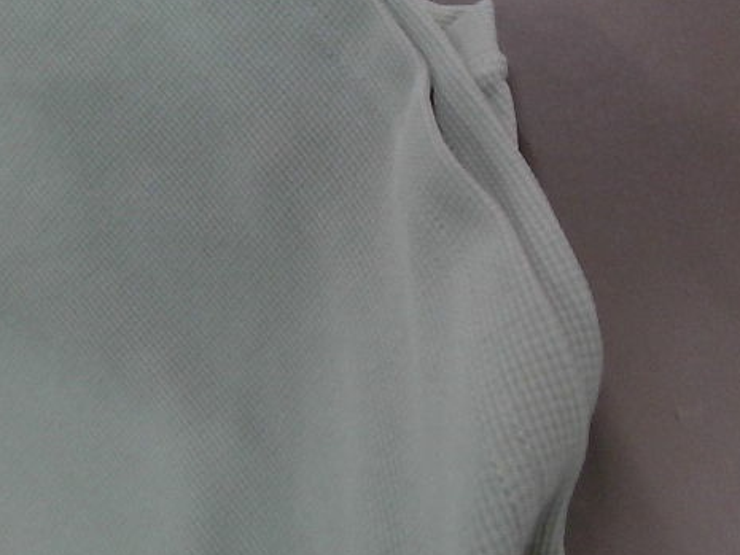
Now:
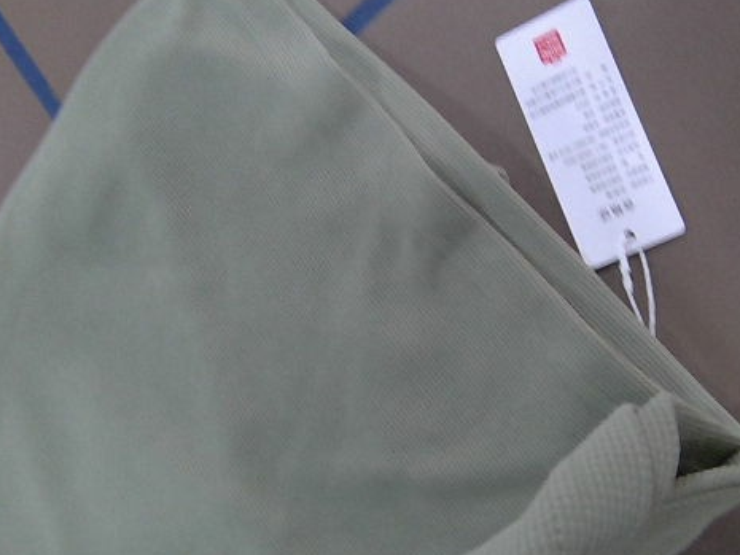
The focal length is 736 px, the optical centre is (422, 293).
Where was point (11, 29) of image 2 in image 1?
out of view
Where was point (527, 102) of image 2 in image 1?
out of view
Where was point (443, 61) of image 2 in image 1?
out of view
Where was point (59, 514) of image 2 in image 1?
out of view
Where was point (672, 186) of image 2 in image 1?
out of view
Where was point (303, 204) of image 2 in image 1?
out of view
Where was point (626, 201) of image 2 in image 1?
out of view
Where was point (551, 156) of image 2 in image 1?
out of view
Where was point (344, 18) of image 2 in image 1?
out of view
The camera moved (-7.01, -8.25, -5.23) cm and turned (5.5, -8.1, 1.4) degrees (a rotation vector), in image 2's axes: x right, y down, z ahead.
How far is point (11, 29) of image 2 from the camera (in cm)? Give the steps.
Match in image 1: out of view, so can't triangulate
Estimated depth ≈ 37.7 cm
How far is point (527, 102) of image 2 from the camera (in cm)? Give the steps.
Match in image 1: out of view, so can't triangulate
Estimated depth ≈ 30.1 cm
